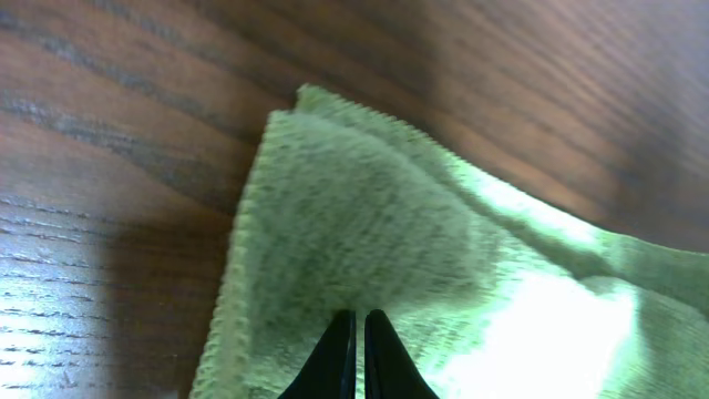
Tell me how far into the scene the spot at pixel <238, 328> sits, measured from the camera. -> 8.9 centimeters
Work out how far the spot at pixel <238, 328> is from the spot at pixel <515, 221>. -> 10.5 centimeters
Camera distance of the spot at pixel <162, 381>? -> 8.9 centimeters
